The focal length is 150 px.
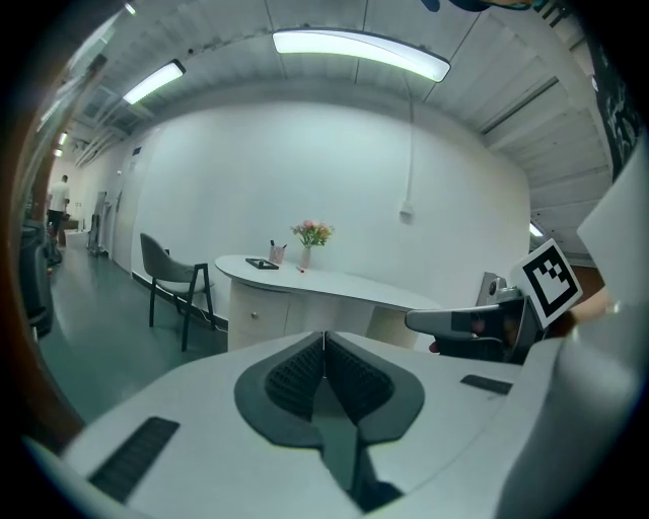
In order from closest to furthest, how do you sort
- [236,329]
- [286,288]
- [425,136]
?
1. [286,288]
2. [236,329]
3. [425,136]

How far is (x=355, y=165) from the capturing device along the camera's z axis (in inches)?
44.25

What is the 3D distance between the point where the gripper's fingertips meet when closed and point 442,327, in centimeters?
11.9

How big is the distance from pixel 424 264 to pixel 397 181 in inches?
28.43

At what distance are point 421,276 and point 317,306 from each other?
35.42 inches

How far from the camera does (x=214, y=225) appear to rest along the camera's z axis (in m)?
1.205

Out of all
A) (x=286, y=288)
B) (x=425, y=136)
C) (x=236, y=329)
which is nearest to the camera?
(x=286, y=288)

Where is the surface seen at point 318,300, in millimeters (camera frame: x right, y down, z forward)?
(-36, 343, 1180)

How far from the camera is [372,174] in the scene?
112.4cm

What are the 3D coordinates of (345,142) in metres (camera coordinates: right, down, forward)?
(0.184, -0.969, 1.112)

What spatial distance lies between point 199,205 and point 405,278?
198.4cm

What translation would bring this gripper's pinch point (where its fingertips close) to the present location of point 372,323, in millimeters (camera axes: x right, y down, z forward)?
(282, 342, 731)

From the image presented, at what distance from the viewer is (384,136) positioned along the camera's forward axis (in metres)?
1.095

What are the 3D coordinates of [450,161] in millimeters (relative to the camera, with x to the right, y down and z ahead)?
(1222, -920, 1082)

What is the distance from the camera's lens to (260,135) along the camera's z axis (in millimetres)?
1132

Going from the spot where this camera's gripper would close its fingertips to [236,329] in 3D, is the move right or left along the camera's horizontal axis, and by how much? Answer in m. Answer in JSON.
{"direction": "left", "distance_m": 0.425}

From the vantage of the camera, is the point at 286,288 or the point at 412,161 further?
the point at 412,161

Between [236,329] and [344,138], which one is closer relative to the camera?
[236,329]

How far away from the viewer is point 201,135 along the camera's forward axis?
3.781 feet

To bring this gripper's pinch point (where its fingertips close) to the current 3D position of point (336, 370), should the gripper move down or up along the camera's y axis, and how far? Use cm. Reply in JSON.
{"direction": "down", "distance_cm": 2.2}

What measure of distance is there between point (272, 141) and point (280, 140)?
75mm

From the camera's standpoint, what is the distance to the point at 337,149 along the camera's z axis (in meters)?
1.120

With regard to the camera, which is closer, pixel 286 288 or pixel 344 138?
pixel 286 288

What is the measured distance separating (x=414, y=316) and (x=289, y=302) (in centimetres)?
60.9

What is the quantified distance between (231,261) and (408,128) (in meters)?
1.798

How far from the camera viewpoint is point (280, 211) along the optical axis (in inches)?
46.05

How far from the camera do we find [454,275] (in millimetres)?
1157
